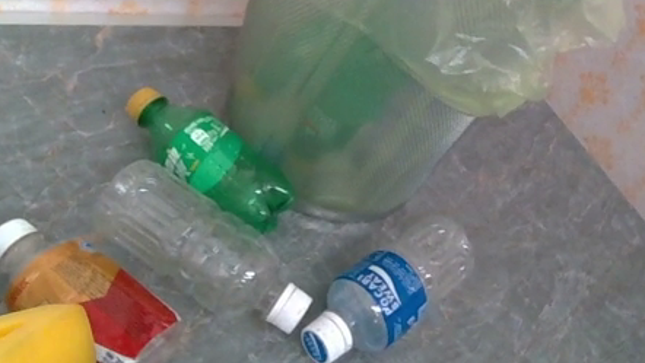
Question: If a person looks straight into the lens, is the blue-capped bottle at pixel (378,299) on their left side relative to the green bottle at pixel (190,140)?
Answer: yes

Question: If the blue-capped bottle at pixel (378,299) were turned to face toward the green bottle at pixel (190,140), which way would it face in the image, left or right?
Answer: left

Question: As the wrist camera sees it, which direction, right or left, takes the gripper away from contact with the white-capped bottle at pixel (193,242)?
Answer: right

